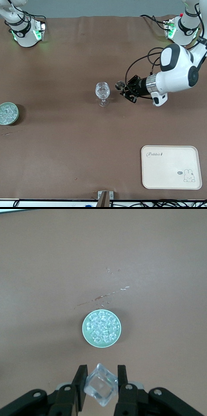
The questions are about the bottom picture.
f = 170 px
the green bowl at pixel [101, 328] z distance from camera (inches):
23.3
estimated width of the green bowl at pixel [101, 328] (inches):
5.3
